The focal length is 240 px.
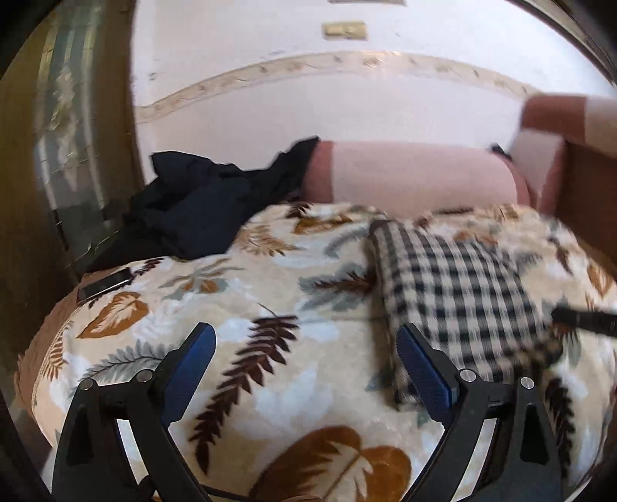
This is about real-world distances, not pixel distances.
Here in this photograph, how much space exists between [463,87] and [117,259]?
137.6 cm

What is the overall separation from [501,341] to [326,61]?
101.8 centimetres

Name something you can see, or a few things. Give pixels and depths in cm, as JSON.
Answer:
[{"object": "leaf-print blanket", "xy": [269, 386], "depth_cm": 22.1}, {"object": "checked garment", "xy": [455, 293], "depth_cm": 24.1}]

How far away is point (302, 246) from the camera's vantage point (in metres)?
0.506

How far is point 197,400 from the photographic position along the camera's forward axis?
19.8cm

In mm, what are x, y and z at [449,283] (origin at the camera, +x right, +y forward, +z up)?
(173, 251, -30)

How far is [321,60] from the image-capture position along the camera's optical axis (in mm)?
697

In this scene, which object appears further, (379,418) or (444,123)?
(444,123)

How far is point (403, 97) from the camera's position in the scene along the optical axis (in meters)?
0.718

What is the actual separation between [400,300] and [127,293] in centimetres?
46.6

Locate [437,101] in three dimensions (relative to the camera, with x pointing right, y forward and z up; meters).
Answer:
(0.531, 0.694, 0.638)

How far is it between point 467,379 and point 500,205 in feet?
2.540

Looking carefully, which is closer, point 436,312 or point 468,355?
point 468,355

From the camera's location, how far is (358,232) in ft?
1.829

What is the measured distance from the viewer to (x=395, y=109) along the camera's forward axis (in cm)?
75.3

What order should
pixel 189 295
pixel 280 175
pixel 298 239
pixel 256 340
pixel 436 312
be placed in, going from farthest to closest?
pixel 280 175 → pixel 298 239 → pixel 189 295 → pixel 256 340 → pixel 436 312

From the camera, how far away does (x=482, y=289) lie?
234mm

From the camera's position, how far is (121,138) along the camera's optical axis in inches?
30.44
